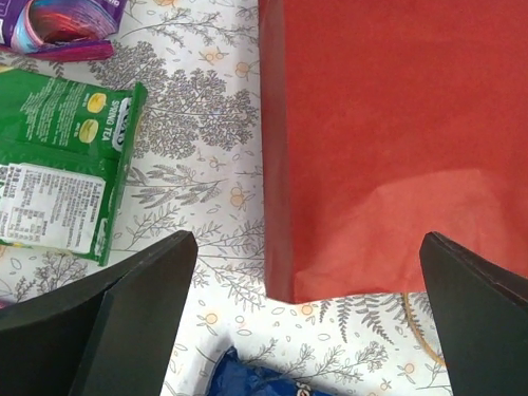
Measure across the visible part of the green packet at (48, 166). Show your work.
Physical size ≈ 12.7 cm
Edge pixels: (37, 246), (61, 79)
Size in the image = √((61 - 37)² + (246 - 79)²) = 169 px
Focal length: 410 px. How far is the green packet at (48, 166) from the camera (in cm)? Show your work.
Distance = focal length × physical size / size in the image = 410 × 12.7 / 169 = 30.8 cm
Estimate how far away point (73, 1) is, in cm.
31.1
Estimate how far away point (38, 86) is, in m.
0.30
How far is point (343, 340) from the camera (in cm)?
34.9
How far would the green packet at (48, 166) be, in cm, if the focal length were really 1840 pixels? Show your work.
Distance = focal length × physical size / size in the image = 1840 × 12.7 / 169 = 138.3 cm
